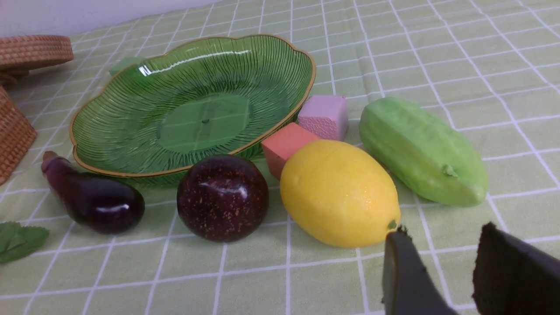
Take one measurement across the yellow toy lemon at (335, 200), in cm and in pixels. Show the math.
Physical size ≈ 6.8 cm
Edge pixels: (307, 232), (373, 158)
Size in pixels = √((373 - 307)² + (232 - 158)²) = 99 px
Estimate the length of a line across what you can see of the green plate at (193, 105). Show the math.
Physical size ≈ 24.3 cm
Edge pixels: (73, 151), (315, 67)
Size in pixels = √((315 - 73)² + (151 - 67)²) = 256 px
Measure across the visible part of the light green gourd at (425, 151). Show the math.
Physical size ≈ 5.4 cm
Edge pixels: (404, 183), (445, 123)
Size in pixels = √((445 - 404)² + (183 - 123)²) = 73 px
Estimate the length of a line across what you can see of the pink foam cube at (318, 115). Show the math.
Physical size ≈ 4.8 cm
Edge pixels: (298, 113), (347, 119)
Size in pixels = √((347 - 298)² + (119 - 113)²) = 49 px
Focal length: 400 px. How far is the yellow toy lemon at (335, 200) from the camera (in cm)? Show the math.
Depth = focal length × physical size / size in pixels = 400 × 6.8 / 99 = 27.5 cm
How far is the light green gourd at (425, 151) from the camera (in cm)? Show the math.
Depth = focal length × physical size / size in pixels = 400 × 5.4 / 73 = 29.6 cm
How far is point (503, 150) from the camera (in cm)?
32.6
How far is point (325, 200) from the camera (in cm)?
25.6
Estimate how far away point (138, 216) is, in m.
0.324
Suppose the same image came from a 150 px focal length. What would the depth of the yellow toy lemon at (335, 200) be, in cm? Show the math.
Depth = focal length × physical size / size in pixels = 150 × 6.8 / 99 = 10.3 cm
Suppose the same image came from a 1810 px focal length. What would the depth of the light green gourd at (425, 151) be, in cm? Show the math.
Depth = focal length × physical size / size in pixels = 1810 × 5.4 / 73 = 133.9 cm
